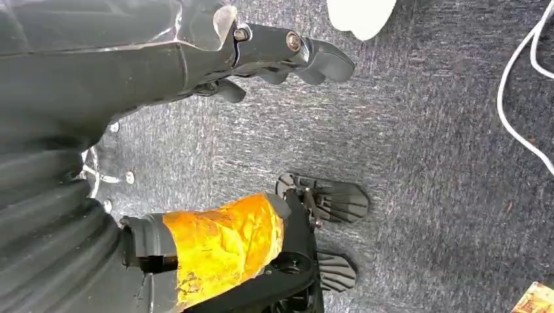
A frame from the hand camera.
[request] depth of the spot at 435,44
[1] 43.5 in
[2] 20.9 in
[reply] [2] 20.9 in
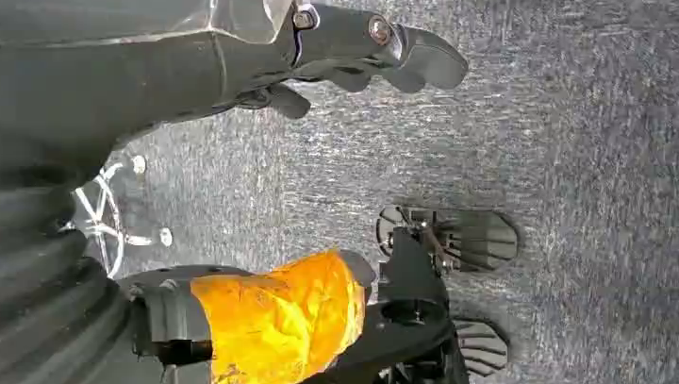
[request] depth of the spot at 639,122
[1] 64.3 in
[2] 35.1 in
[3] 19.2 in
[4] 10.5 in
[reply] [3] 19.2 in
